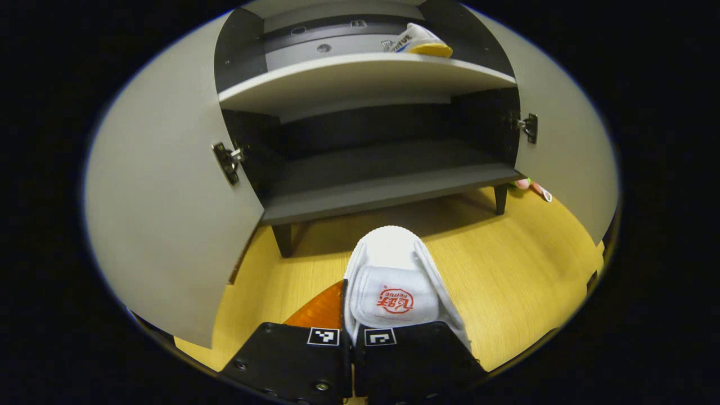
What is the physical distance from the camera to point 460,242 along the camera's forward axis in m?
0.269

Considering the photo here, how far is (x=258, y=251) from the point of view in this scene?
33.7 cm

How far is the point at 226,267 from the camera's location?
0.143 meters

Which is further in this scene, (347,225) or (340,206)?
(347,225)

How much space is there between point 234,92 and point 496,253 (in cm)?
46.1

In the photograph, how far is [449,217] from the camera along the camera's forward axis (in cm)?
32.6

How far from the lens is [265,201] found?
0.270 m

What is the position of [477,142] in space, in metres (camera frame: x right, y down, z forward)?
(0.277, -0.164, 0.331)

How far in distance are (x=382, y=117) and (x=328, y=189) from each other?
0.289 metres

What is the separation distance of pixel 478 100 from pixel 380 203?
13.83 inches

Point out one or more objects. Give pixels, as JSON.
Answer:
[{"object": "white shoe", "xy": [394, 282]}, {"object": "wooden floor", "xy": [506, 270]}]

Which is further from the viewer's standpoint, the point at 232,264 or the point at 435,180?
the point at 435,180

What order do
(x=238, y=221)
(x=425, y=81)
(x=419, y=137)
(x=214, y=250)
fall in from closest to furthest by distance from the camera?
(x=214, y=250) < (x=238, y=221) < (x=425, y=81) < (x=419, y=137)

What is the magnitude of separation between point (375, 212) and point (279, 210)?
20.6 centimetres

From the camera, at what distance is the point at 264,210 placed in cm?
24.5

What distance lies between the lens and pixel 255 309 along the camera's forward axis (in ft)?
0.711

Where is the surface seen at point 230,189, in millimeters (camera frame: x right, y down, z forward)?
(-157, -20, 179)

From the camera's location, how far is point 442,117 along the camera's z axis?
0.414 metres
